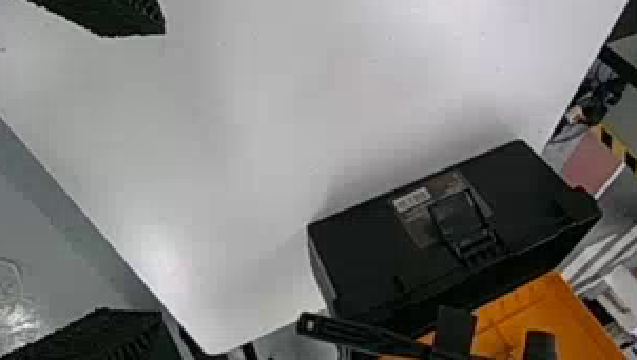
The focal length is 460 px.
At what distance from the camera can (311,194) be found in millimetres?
518

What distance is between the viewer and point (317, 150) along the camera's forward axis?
0.462 m

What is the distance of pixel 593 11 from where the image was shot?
0.474 metres

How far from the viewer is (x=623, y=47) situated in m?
2.093

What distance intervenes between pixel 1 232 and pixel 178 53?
1383 millimetres

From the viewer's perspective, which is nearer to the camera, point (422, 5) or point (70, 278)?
point (422, 5)

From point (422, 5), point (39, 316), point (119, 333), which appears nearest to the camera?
point (119, 333)

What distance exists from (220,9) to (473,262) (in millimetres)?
388

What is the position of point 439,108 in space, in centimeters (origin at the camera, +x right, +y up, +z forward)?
(13.2, 7.8, 49.3)

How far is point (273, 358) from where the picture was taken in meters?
3.186

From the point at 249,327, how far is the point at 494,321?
1.244 ft

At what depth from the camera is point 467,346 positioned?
0.343 m

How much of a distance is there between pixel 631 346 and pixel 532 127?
8999mm

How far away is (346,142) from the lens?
18.63 inches

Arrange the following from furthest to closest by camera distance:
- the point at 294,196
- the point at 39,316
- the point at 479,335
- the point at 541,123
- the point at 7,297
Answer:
the point at 39,316, the point at 7,297, the point at 479,335, the point at 541,123, the point at 294,196

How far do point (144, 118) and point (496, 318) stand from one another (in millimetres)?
584

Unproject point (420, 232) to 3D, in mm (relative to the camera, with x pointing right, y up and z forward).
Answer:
(123, -63, 544)

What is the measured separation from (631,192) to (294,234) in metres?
4.627

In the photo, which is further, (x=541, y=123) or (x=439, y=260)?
(x=541, y=123)

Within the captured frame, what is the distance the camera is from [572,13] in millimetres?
463

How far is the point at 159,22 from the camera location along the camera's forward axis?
0.644ft

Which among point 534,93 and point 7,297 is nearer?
point 534,93

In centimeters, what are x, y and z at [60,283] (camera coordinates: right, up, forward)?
(-92.5, -37.1, 167.3)
